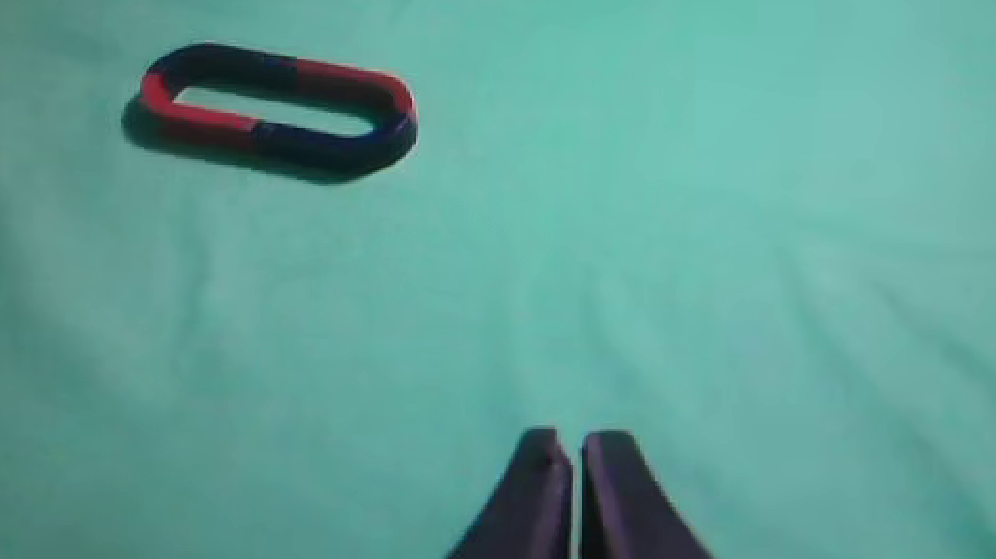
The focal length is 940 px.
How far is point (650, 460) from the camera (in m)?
0.42
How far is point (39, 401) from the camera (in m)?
0.45
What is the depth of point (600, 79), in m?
0.58
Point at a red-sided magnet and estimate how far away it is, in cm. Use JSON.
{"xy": [190, 117], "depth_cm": 54.1}
